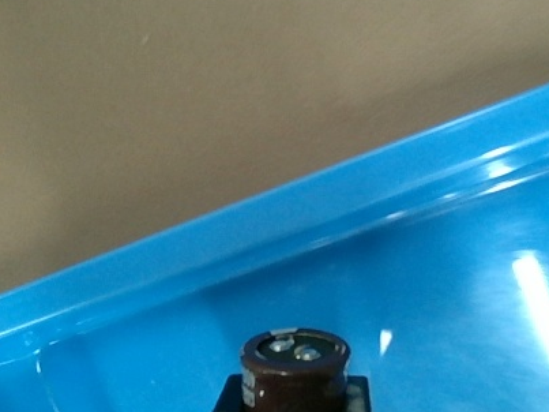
Give me the range from the camera to the spot at pixel (536, 150).
Answer: I'd estimate 0.135 m.
The spot at pixel (194, 0) — depth?
Answer: Roughly 0.181 m.
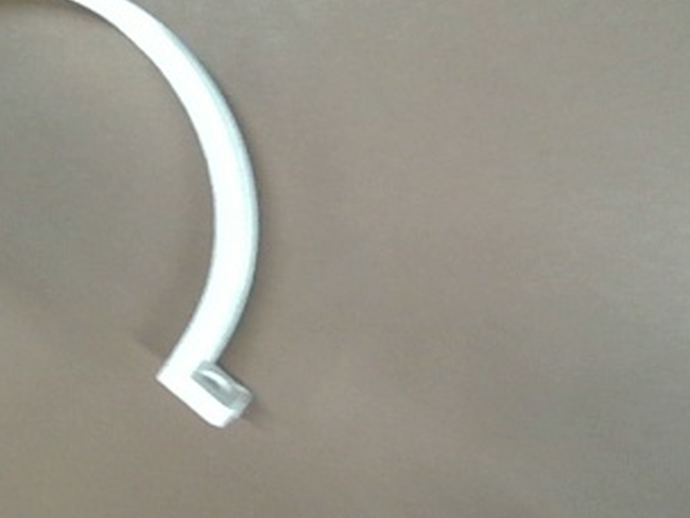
Give me the range from the camera to the spot at pixel (521, 503).
Answer: I'd estimate 0.308 m.
The spot at pixel (498, 301) — depth?
Answer: Roughly 0.296 m.
